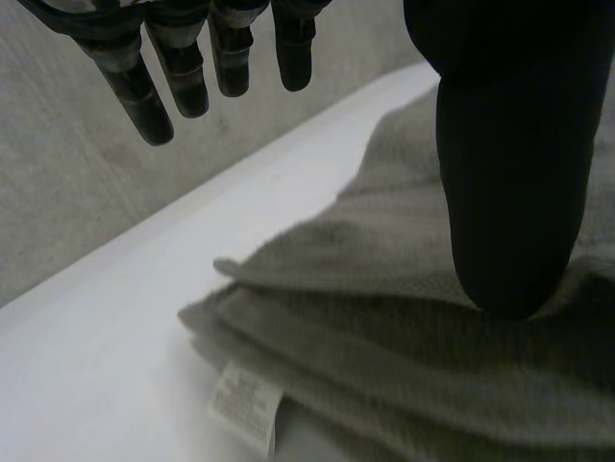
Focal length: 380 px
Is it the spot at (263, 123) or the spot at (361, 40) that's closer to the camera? the spot at (263, 123)
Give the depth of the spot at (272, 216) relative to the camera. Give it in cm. about 44.7 centimeters
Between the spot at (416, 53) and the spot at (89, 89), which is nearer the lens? the spot at (89, 89)
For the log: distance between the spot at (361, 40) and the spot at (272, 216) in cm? about 60.3 centimeters
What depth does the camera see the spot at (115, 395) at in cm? about 28.4 centimeters
